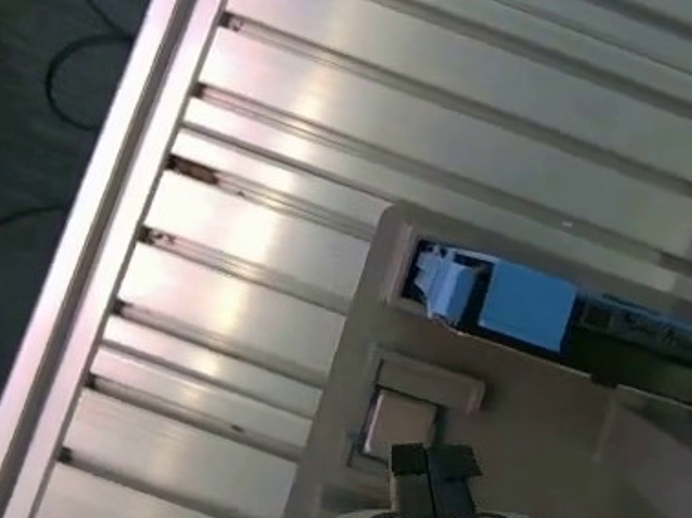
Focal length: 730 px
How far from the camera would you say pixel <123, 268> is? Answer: Approx. 38.4 centimeters
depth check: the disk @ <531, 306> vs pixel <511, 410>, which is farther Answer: Pixel <511, 410>
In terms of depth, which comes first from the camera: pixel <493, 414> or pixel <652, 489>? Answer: Pixel <652, 489>
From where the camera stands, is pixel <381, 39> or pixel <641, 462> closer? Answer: Pixel <641, 462>
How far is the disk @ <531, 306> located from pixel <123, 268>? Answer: Approx. 23.8 centimeters
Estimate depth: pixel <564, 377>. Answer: Approx. 37.1 centimeters
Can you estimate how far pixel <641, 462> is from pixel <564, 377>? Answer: Approx. 5.8 centimeters
